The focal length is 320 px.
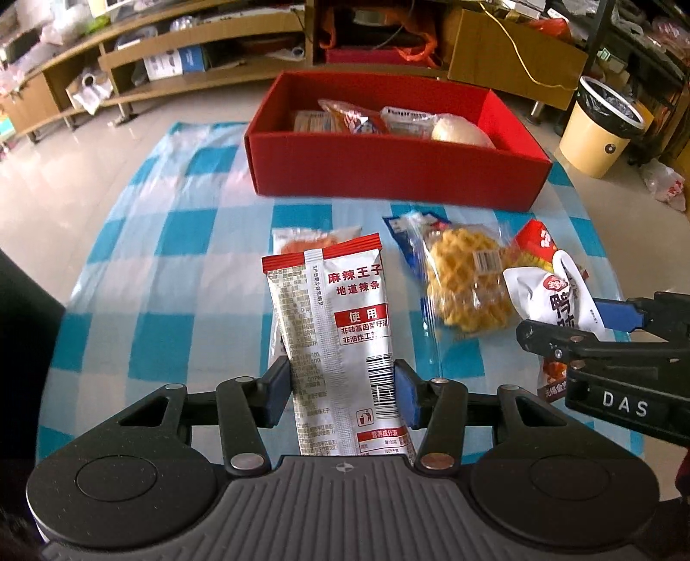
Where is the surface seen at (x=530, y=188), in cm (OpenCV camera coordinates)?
(18.3, -10.2, 26.9)

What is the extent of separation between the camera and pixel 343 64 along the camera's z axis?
0.757 metres

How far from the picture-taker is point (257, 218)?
0.918 ft

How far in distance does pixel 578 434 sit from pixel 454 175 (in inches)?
9.97

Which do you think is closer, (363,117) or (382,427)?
(382,427)

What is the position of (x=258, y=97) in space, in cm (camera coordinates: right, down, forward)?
(-27.5, -62.7, 87.8)

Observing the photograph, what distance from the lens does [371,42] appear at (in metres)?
0.718

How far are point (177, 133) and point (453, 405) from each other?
459 millimetres

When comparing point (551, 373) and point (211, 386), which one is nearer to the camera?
point (551, 373)

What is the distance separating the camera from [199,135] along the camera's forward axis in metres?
0.357

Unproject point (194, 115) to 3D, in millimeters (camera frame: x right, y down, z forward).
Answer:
(-481, -569, 844)

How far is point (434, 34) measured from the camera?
0.711m

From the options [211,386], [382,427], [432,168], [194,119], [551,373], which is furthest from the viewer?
[194,119]

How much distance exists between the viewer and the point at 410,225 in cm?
26.8

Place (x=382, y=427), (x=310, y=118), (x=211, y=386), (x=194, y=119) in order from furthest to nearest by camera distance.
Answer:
(x=194, y=119) → (x=310, y=118) → (x=211, y=386) → (x=382, y=427)

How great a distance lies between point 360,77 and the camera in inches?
13.42

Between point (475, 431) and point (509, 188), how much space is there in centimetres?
22.2

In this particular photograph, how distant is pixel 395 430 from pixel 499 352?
0.440ft

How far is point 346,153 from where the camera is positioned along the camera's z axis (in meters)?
0.252

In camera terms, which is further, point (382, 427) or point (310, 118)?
point (310, 118)

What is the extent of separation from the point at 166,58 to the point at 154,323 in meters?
1.018

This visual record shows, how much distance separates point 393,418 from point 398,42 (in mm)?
972

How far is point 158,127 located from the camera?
82.6cm
